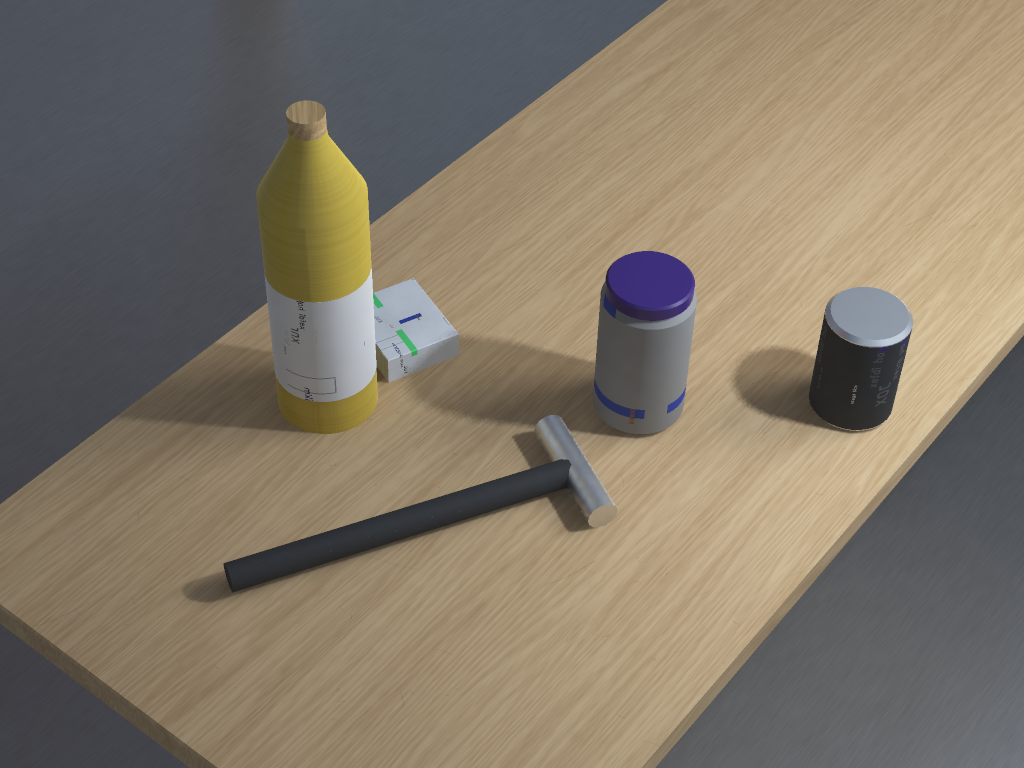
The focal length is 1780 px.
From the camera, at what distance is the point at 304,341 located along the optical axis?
146.6 centimetres

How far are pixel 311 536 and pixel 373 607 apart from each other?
3.06 inches

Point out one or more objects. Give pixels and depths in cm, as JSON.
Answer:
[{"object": "box", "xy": [410, 331], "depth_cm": 159.6}, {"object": "bottle", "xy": [318, 278], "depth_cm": 141.6}]

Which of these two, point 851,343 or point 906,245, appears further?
point 906,245

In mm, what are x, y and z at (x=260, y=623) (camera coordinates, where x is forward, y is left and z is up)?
(1399, 198, -188)

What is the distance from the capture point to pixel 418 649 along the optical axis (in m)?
1.384

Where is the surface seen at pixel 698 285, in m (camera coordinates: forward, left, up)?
(1.688, -0.177, 0.094)

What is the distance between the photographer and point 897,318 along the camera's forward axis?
59.02 inches

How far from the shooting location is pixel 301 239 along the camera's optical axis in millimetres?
1387

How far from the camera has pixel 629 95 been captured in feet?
6.235

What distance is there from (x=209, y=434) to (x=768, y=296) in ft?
1.765

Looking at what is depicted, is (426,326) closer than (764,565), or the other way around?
(764,565)

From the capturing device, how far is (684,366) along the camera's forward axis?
150.9cm

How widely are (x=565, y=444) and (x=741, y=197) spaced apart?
1.347 ft

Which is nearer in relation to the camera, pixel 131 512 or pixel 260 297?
pixel 131 512

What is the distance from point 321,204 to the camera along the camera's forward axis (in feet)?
4.509

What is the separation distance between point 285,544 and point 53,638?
0.633 ft

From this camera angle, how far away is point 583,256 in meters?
1.715
